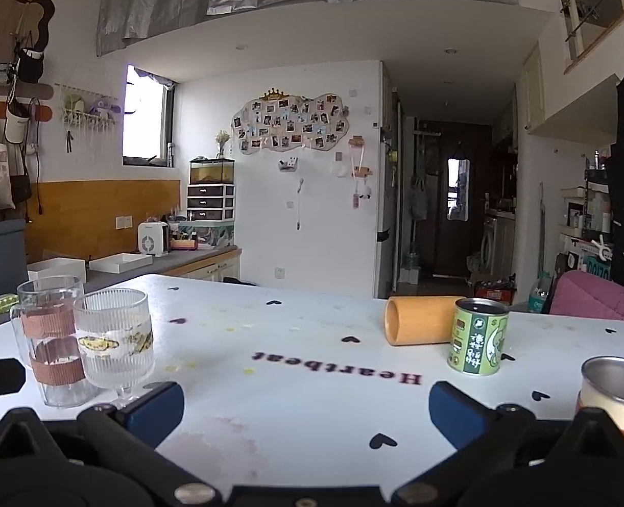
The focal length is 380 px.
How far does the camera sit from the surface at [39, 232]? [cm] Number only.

185.9

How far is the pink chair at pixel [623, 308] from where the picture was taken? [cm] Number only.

72.8

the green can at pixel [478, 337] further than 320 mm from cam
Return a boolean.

true

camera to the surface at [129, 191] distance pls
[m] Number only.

2.607

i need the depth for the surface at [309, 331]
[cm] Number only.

60.0

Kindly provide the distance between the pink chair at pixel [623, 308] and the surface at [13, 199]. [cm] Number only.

260.3

